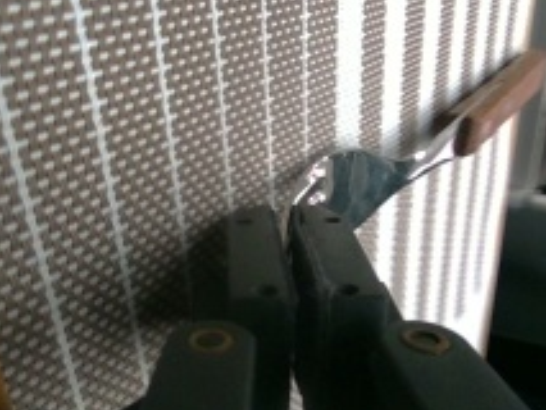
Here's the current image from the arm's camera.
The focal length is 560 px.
[request] Could you check if the surface at (508,265) is closer to the camera than 50 in? Reply YES or NO.
[reply] NO
[request] Quick one: depth of the surface at (378,267)? Answer in inches.
[reply] 6.3 in
[request] If I'm looking through this camera, how far away is the surface at (160,83)? Answer in inches.
[reply] 3.0 in
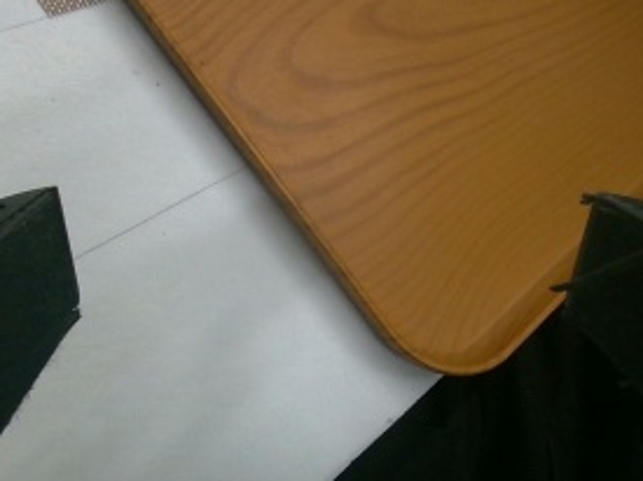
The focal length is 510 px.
[request] Could you check if the surface at (181,433) is closer to the camera than 8 in? Reply YES or NO.
[reply] YES
[request] Quick one: depth of the surface at (618,159)? Answer in inches.
[reply] 10.4 in
[request] If I'm looking through this camera, how far away is the surface at (36,309)? Answer in inches.
[reply] 3.0 in
